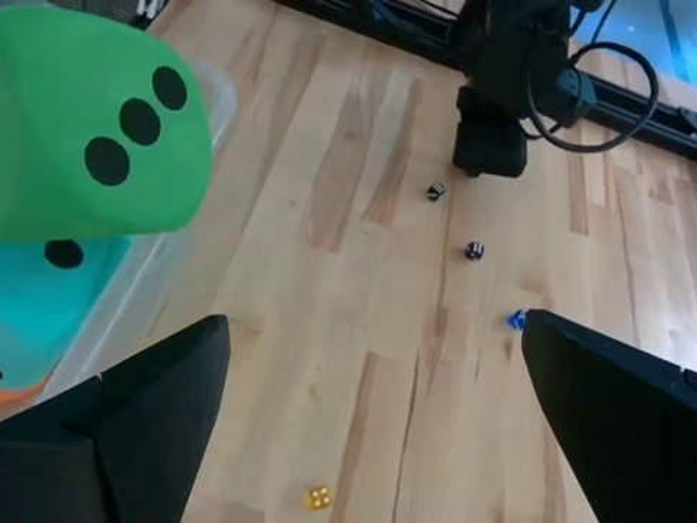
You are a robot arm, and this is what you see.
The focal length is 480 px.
If a scanner swept across the photo starting from its left edge, which would it reach first, the bright green die at (70, 132) or the small yellow die at (318, 499)?
the bright green die

Scanning the picture right to left like Arabic text, which would you reach first, the bright green die at (70, 132) or the small yellow die at (318, 499)?
the small yellow die

With a gradient filter shading the lower part of the frame, which of the small yellow die at (318, 499) or the bright green die at (70, 132) receives heavier shading?
the small yellow die

If you scatter-plot the objects' pixel coordinates on matplotlib's default y-up axes without inverting them, which of the bright green die at (70, 132) or the small yellow die at (318, 499) is plotted lower?
the bright green die

